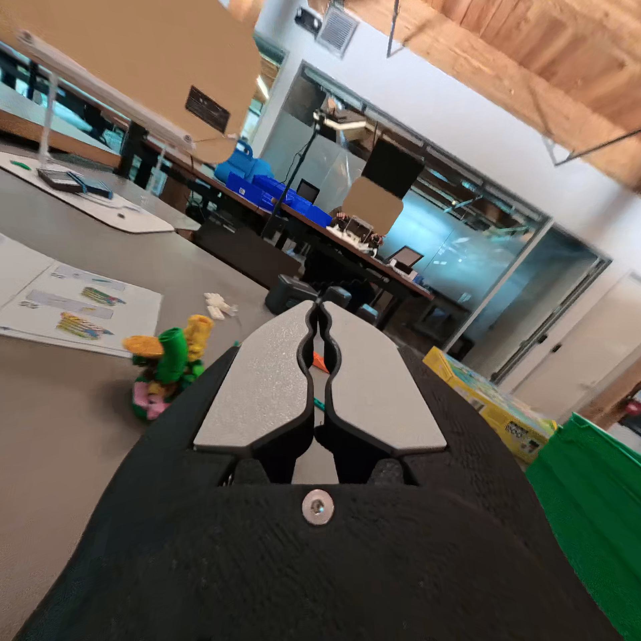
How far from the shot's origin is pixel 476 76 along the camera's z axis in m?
3.092

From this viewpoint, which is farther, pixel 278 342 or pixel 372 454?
pixel 278 342

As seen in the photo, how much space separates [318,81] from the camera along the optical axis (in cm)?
346.6

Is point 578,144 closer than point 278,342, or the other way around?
point 278,342

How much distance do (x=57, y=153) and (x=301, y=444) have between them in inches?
33.41

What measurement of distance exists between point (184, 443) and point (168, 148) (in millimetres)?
2595

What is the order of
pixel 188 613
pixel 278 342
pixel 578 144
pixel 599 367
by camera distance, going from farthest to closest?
pixel 599 367, pixel 578 144, pixel 278 342, pixel 188 613

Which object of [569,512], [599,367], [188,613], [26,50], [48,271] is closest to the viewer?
[188,613]

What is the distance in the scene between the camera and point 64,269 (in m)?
0.264

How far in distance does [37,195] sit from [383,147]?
150.3cm

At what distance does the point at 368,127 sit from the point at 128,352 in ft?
13.674

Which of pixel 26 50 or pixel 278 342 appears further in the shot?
pixel 26 50

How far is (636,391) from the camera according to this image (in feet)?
8.315

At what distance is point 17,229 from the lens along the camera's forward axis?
10.99 inches

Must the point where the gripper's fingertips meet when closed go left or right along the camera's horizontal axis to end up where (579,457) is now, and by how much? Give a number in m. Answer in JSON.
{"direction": "right", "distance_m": 0.322}

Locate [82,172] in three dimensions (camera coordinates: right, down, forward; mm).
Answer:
(-489, -304, 553)

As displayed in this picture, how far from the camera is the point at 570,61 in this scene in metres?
2.685

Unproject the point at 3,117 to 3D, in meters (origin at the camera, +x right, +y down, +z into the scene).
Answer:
(-0.537, -0.344, 0.455)

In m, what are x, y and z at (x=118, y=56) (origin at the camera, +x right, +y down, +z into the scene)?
(-0.295, -0.384, 0.392)

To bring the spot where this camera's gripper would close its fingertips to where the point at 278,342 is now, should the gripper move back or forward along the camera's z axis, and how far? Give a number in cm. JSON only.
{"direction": "back", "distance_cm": 4.6}

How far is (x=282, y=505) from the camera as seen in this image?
50mm

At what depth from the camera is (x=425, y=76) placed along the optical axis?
3.210m

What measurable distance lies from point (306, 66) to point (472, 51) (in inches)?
75.90

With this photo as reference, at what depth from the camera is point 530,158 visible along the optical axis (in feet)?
10.793

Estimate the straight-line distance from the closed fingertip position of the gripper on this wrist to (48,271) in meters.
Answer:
0.273

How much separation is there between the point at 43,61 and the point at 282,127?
400.7cm

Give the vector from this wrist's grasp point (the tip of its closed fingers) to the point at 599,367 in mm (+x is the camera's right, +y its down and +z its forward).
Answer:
(3984, 678, 3696)
